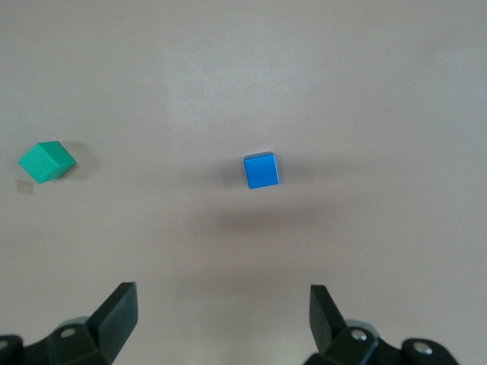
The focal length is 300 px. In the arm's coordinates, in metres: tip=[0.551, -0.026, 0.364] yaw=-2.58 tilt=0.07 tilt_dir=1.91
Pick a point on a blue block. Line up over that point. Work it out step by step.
Blue block: at (261, 165)
Spot straight below the gripper: (240, 179)
Offset right in the picture ≈ 0.035 m
Offset up in the picture ≈ 0.031 m
Picture right, in the arm's axes = (cos(yaw), sin(yaw)) = (cos(-2.58), sin(-2.58)) = (-0.846, -0.533)
Picture up, in the arm's axes = (-sin(yaw), cos(yaw)) = (0.533, -0.846)
Move = offset right * picture right + offset up * picture up = 0.035 * (-0.846, -0.533) + 0.031 * (0.533, -0.846) = (-0.013, -0.045) m
New position = tip + move = (0.551, -0.026) + (-0.013, -0.045) = (0.538, -0.071) m
Distance to move = sqrt((-0.013)^2 + (-0.045)^2) = 0.047 m
Lined up to begin with (within 0.02 m)? 0.047 >= 0.02, so no
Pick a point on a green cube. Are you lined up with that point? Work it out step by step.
Green cube: at (48, 160)
Spot straight below the gripper: (240, 179)
Offset right in the picture ≈ -0.307 m
Offset up in the picture ≈ 0.043 m
Picture right, in the arm's axes = (cos(yaw), sin(yaw)) = (cos(-2.58), sin(-2.58)) = (-0.846, -0.533)
Picture up, in the arm's axes = (-sin(yaw), cos(yaw)) = (0.533, -0.846)
Move = offset right * picture right + offset up * picture up = -0.307 * (-0.846, -0.533) + 0.043 * (0.533, -0.846) = (0.283, 0.127) m
New position = tip + move = (0.551, -0.026) + (0.283, 0.127) = (0.834, 0.101) m
Distance to move = sqrt(0.283^2 + 0.127^2) = 0.310 m
Lined up (within 0.02 m)? 0.310 >= 0.02, so no
